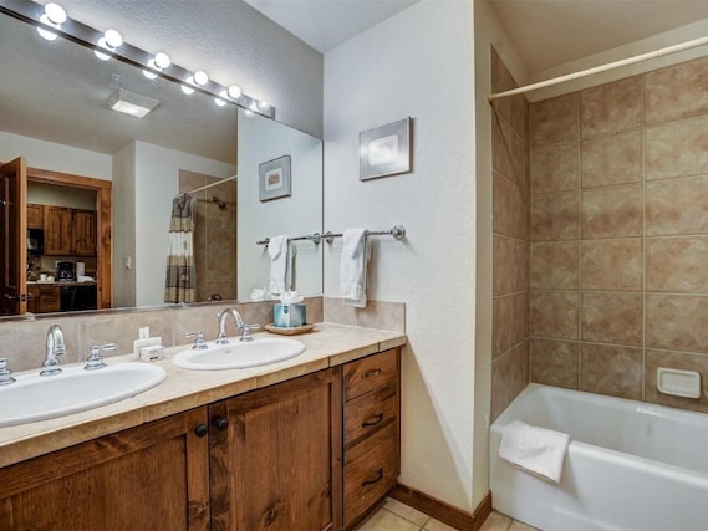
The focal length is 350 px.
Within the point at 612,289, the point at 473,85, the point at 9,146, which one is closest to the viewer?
the point at 9,146

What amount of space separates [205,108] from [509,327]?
191 cm

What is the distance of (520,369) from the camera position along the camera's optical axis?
2.08m

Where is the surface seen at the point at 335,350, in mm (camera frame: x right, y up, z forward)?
(-73, -341, 1405)

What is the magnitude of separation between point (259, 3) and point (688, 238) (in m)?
2.51

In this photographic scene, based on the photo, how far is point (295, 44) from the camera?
6.60ft

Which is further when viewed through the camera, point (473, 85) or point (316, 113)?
point (316, 113)

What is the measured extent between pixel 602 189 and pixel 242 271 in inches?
83.5

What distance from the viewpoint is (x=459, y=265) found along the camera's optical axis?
1541 millimetres

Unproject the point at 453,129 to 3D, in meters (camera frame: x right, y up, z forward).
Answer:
(0.46, 0.62, 1.57)

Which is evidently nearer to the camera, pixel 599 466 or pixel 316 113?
pixel 599 466

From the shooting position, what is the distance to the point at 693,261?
1.75 meters

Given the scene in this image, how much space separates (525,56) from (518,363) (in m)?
1.85

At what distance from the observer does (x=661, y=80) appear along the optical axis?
1.84 meters

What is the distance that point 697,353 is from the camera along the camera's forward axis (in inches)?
68.9

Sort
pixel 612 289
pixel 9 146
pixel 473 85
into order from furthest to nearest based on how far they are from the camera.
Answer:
pixel 612 289 → pixel 473 85 → pixel 9 146

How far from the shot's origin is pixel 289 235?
204 cm

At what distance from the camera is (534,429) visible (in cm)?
156

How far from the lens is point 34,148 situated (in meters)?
1.26

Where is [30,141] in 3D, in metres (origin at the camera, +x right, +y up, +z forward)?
(-1.13, 0.43, 1.25)

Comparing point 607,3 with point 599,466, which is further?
point 607,3

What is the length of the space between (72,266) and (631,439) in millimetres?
2751

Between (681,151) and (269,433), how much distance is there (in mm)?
2400
